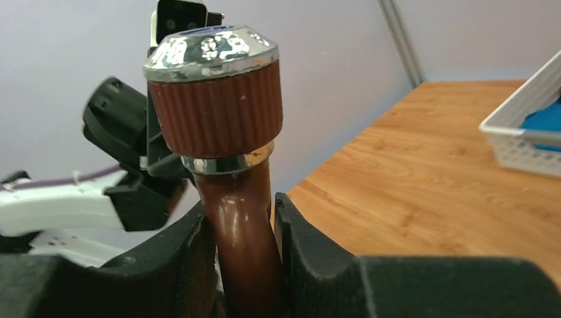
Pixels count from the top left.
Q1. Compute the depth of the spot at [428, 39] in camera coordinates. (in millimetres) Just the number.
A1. 853

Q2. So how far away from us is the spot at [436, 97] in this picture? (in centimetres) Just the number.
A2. 82.4

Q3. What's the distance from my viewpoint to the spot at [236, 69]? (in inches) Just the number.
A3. 3.4

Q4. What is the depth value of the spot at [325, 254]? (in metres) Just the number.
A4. 0.082

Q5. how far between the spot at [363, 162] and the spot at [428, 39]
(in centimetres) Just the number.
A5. 37.7

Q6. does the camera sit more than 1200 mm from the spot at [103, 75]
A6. No

